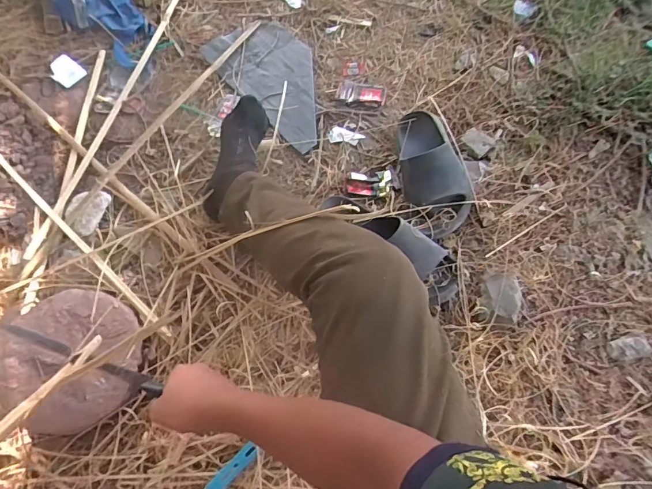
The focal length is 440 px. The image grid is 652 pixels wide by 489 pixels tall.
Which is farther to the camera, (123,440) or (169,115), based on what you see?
(169,115)

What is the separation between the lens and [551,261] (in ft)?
2.557

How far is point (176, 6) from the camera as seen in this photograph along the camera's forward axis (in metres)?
1.091

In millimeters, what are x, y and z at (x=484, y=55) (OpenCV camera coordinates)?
(341, -408, 957)

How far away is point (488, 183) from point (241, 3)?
2.442 feet

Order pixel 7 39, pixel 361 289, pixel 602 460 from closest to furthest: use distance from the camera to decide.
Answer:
1. pixel 361 289
2. pixel 602 460
3. pixel 7 39

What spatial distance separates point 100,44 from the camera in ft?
3.469

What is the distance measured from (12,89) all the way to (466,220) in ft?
3.306

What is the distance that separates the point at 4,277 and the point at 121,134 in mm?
362

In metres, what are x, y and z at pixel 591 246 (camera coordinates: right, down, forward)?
(0.465, 0.004, 0.778)

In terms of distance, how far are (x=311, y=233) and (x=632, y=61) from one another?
0.766 meters

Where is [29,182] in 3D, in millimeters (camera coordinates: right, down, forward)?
(-609, -127, 914)

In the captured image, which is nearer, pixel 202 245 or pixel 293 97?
pixel 202 245

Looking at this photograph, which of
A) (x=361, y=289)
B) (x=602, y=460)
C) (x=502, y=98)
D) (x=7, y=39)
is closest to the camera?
(x=361, y=289)

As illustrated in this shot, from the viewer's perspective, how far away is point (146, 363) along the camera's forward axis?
2.414 ft

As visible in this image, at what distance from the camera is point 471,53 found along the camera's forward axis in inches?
37.92

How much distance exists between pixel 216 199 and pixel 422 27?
0.616 m

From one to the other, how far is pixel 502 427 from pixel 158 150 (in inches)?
32.41

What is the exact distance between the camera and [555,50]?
0.919m

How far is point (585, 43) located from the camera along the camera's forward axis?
912 millimetres

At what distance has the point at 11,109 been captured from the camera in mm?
975

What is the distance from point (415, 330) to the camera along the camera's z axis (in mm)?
472

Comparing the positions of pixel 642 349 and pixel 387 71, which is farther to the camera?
pixel 387 71
